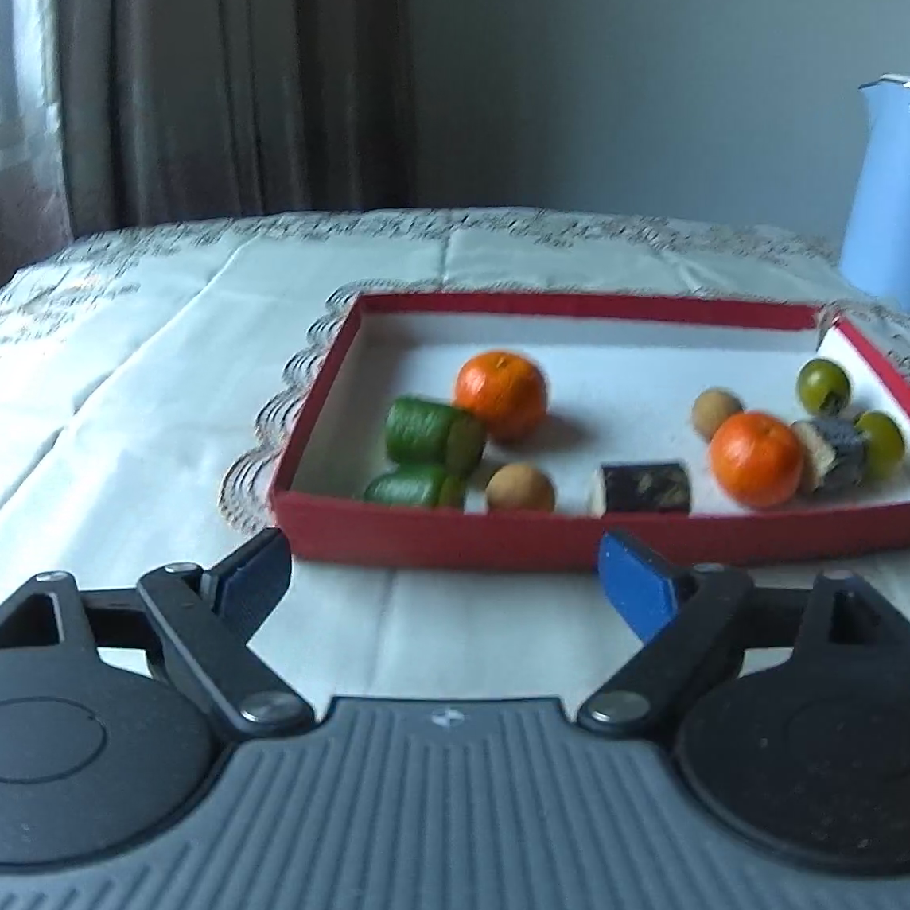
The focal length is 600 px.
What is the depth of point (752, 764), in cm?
4.6
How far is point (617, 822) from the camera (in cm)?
4.3
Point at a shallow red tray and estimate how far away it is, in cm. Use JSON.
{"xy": [624, 360], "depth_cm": 34.5}
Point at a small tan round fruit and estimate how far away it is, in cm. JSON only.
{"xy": [518, 486], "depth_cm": 22.0}
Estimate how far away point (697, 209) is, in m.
1.134
